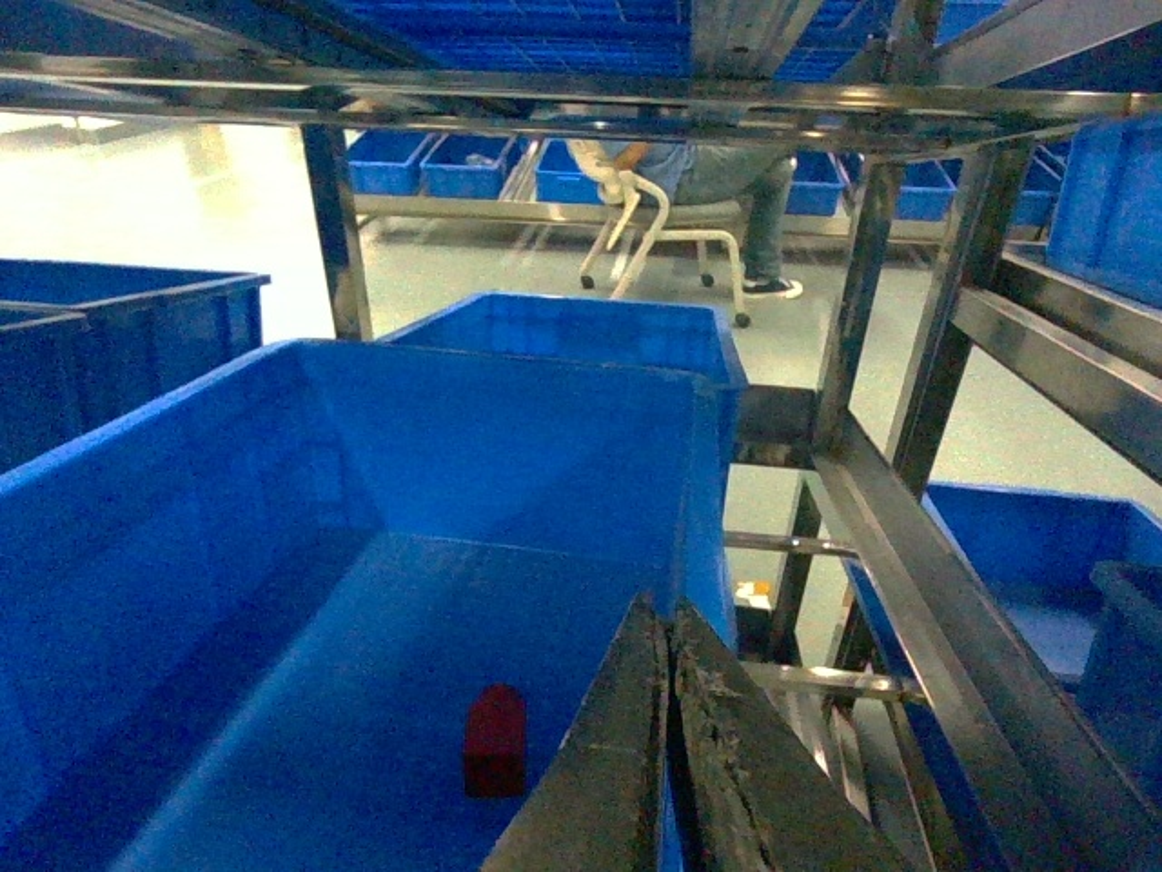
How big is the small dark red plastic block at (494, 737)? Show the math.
Actual size ≈ 5.5 cm
Opposite edges: (494, 685), (494, 796)
Size in pixels = 796 - 685 = 111 px
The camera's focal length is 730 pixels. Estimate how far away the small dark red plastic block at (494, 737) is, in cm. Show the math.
Distance = focal length · actual size / size in pixels = 730 · 5.5 / 111 = 36.2 cm
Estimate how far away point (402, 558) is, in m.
0.57
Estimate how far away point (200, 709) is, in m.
0.42
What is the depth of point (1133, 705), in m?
0.58
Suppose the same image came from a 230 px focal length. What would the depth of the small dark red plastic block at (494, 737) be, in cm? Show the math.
Distance = focal length · actual size / size in pixels = 230 · 5.5 / 111 = 11.4 cm
